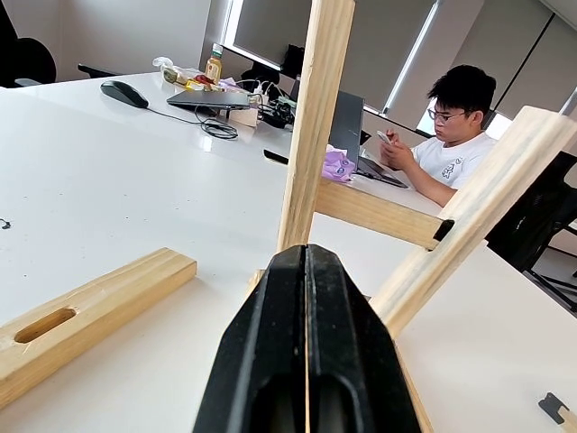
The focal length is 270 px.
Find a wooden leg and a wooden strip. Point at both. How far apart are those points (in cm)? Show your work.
Wooden leg: at (331, 15), depth ≈ 12.5 cm
Wooden strip: at (47, 337), depth ≈ 15.1 cm
Difference across the image ≈ 22.0 cm
Depth difference = 15.1 - 12.5 = 2.6 cm
Straight-line distance = sqrt(difference across the image^2 + depth difference^2) = sqrt(22.0^2 + 2.6^2) = 22.2 cm
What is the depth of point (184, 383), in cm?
17.5
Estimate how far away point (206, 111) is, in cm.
86.8
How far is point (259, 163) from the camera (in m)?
0.64
